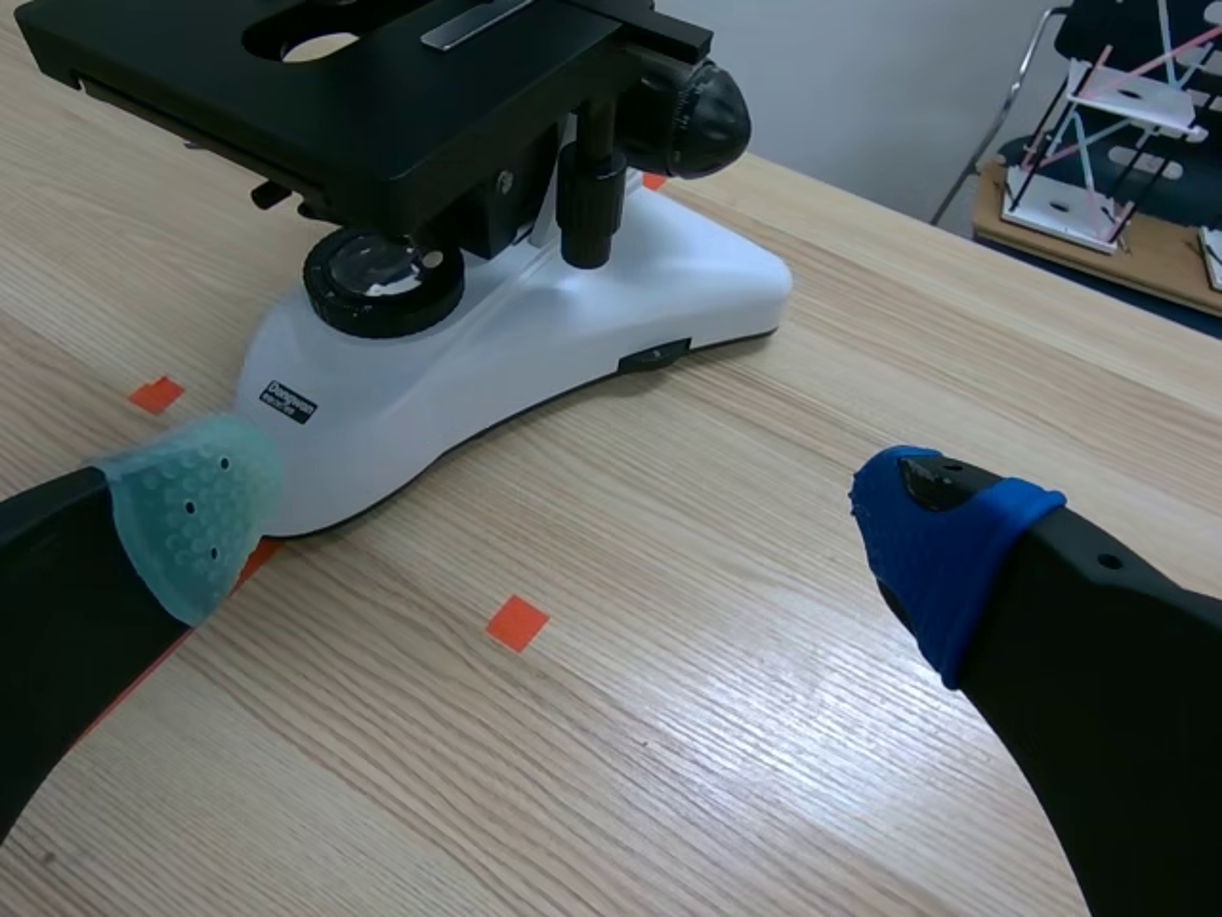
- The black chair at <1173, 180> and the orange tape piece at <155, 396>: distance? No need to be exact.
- 1300 millimetres
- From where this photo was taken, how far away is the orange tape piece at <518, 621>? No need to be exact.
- 311 millimetres
